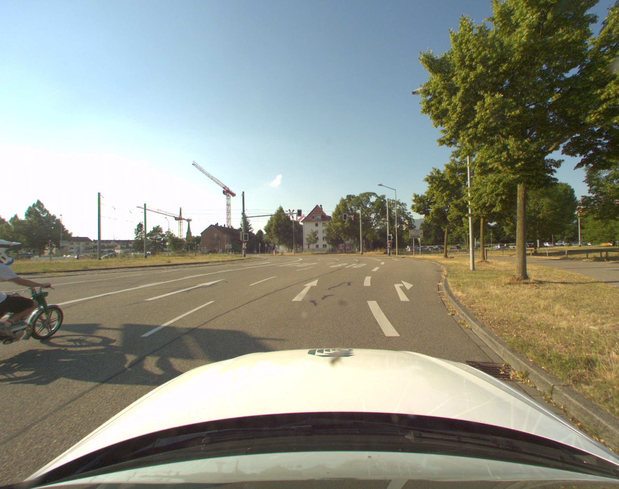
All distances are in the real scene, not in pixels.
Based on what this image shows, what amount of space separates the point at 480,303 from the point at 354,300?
3108 mm

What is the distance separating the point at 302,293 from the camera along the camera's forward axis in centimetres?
900

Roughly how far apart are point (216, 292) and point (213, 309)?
2848 mm

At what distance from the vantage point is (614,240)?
47021 millimetres

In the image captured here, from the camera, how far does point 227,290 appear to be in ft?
32.3

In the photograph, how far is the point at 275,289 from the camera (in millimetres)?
9978

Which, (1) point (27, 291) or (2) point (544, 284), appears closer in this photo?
(1) point (27, 291)

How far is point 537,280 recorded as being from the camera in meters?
8.83

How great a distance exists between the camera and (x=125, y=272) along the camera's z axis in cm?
1756

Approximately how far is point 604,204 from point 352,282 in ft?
58.3

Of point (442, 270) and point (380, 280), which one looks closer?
point (380, 280)

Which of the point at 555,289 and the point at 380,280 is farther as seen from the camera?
the point at 380,280

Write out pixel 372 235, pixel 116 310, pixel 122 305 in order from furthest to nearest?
pixel 372 235 → pixel 122 305 → pixel 116 310

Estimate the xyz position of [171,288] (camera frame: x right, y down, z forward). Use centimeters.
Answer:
(-511, 163, 1074)

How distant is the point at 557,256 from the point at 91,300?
1198 inches

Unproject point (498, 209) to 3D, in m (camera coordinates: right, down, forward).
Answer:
(8.19, -1.49, 11.47)

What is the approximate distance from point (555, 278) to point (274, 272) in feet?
42.7

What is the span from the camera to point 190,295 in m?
9.12

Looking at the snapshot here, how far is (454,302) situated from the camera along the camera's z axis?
663 cm

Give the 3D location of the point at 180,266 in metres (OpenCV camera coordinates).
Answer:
(-9.98, 1.66, 22.44)

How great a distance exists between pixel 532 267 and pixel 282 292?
13871 mm

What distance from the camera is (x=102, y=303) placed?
808 centimetres

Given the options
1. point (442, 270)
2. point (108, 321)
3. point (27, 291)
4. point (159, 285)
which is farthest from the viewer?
point (442, 270)
